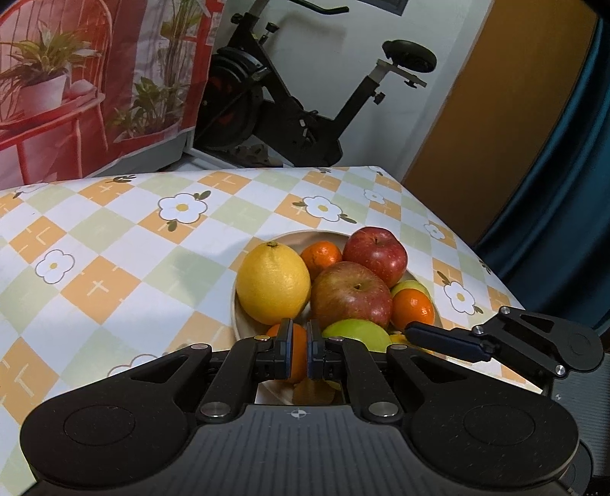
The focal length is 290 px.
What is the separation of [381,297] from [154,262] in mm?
192

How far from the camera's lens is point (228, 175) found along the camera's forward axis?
369 mm

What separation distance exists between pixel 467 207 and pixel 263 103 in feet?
2.913

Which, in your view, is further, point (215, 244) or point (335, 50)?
point (335, 50)

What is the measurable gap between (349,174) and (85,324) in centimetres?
45.5

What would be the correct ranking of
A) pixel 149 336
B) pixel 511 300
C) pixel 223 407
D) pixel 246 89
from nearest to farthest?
pixel 223 407, pixel 149 336, pixel 511 300, pixel 246 89

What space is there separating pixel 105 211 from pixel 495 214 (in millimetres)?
927

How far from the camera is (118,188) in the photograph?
284 millimetres

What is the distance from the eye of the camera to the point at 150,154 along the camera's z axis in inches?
36.44

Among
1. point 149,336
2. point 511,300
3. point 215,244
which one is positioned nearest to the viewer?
point 149,336

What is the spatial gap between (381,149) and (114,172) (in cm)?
115.1

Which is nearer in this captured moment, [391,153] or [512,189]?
[512,189]

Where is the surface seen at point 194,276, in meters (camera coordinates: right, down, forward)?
(-0.091, 0.016, 0.235)

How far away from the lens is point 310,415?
6.1 cm

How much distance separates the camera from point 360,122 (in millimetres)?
1225

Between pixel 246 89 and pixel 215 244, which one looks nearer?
pixel 215 244

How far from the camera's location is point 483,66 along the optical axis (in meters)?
0.497

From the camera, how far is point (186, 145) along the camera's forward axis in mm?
1123

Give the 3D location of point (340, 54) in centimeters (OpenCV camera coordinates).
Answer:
(18.7, -92.7, 105.0)

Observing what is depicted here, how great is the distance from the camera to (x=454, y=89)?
576 millimetres

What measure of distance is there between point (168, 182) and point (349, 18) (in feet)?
4.011

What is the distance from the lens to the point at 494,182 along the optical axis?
663 mm

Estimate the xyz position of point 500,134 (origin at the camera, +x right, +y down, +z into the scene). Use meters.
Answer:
(0.545, -0.336, 0.579)
